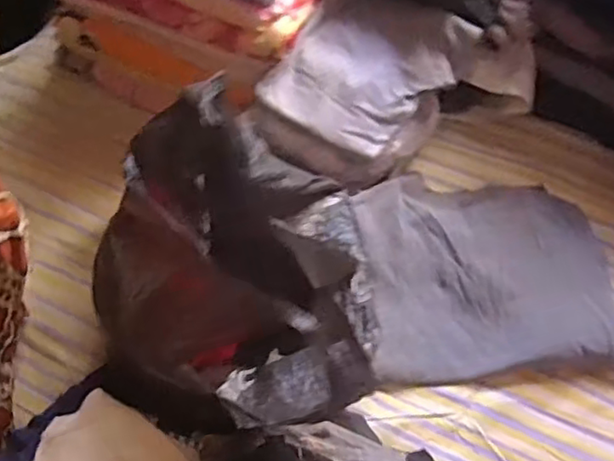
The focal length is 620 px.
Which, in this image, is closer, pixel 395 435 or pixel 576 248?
pixel 395 435

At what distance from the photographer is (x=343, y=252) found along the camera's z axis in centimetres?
73.6

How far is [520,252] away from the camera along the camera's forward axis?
101.7 cm

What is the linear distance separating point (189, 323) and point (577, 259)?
2.224ft

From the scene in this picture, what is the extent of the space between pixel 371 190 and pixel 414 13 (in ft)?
0.97

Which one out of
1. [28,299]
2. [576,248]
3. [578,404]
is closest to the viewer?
[28,299]

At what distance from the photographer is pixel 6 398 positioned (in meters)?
0.73

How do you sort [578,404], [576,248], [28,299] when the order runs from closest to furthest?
[28,299] < [578,404] < [576,248]

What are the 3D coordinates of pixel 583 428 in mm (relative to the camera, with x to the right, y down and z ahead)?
(369, 279, 920)

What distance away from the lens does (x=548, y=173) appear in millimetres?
1150

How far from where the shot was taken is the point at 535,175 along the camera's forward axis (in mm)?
1125

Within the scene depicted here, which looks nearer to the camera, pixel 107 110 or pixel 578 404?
pixel 578 404

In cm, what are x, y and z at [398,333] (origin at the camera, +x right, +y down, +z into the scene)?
(12.3, 15.5, 93.5)

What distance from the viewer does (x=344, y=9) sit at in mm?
1090

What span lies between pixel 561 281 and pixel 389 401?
312mm

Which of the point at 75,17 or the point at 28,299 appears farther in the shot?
the point at 75,17

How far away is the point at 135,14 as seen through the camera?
1040 millimetres

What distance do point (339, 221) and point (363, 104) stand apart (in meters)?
0.28

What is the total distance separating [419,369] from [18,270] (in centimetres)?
56.7

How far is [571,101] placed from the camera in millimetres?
1242

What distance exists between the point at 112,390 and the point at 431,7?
0.77 meters

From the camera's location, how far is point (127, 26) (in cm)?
106.1

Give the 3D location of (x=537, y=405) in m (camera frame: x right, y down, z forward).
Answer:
(0.309, 0.250, 0.921)
